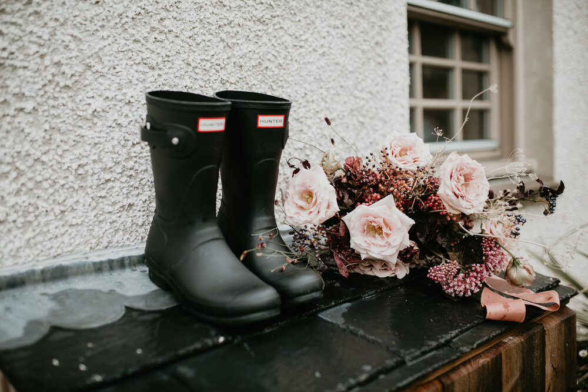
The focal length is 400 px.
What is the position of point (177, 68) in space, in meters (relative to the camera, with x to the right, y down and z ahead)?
(-0.33, -0.36, 1.12)

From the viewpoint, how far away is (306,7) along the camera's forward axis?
1364 millimetres

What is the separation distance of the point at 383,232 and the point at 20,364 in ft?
2.48

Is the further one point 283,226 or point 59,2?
point 283,226

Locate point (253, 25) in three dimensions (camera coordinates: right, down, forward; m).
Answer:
(-0.13, -0.54, 1.25)

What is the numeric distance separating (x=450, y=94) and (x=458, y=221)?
54.4 inches

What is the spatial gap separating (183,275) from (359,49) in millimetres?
1106

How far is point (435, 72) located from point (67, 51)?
1812 mm

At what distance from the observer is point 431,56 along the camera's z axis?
2129 millimetres

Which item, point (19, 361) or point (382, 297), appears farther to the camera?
point (382, 297)

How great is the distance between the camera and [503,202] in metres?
1.09

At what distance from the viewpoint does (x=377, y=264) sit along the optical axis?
1075 mm

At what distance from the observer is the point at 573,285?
1458 mm

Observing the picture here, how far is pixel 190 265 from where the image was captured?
2.74 ft

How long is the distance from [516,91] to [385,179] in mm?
1705

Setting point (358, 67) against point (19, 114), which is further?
point (358, 67)

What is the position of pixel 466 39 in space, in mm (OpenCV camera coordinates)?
(984, -895, 2264)

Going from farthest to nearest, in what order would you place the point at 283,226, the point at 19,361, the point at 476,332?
the point at 283,226, the point at 476,332, the point at 19,361

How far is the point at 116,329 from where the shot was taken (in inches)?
29.4

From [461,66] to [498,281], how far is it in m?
1.51

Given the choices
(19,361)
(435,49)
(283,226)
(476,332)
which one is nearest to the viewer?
(19,361)

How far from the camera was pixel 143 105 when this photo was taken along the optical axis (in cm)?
107

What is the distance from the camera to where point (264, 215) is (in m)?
0.99
